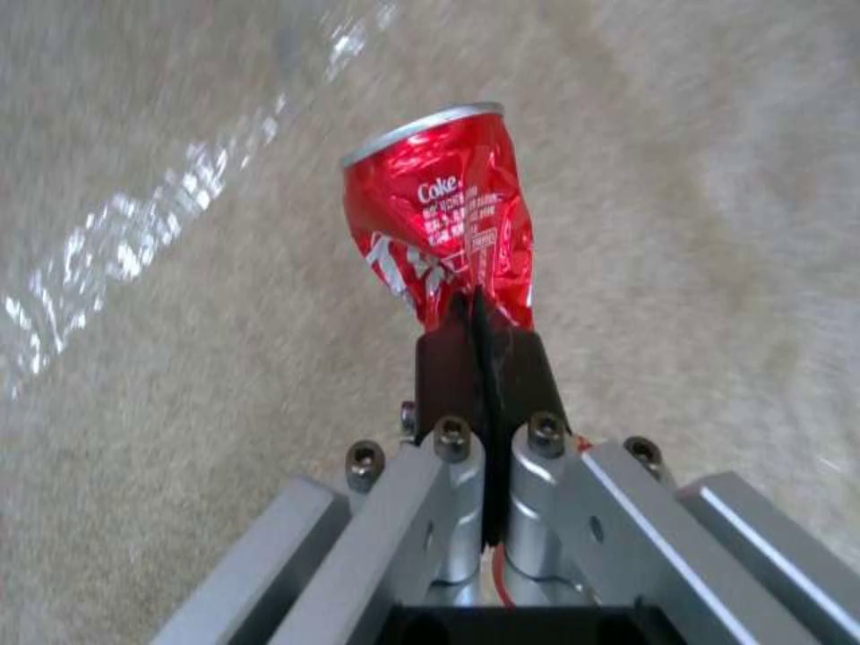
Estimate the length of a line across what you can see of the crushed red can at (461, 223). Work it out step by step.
True span ≈ 5.4 cm
Edge pixels: (359, 248), (525, 209)
Span in pixels = √((525 - 359)² + (248 - 209)²) = 171 px
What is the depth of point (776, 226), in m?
0.406
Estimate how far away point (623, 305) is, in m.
0.362
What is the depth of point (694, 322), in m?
0.376
